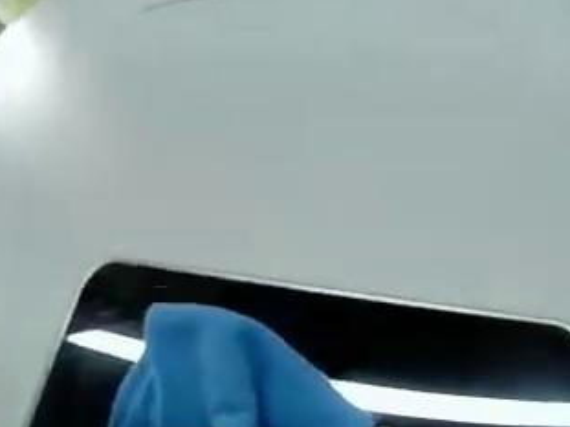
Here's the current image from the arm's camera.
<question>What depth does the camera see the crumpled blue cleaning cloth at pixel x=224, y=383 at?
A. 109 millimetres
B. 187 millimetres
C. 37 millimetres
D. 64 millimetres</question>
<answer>A</answer>
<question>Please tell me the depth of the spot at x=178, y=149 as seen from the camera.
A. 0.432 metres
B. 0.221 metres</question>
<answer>B</answer>
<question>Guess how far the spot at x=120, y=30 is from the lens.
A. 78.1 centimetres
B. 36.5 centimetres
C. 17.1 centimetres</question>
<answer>B</answer>
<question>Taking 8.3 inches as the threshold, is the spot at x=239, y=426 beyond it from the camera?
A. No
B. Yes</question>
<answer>A</answer>
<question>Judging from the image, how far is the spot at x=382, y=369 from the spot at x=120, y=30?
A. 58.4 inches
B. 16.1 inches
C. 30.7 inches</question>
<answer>B</answer>
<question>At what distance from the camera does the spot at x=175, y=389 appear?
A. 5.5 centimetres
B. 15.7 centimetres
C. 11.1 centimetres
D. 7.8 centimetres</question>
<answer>C</answer>
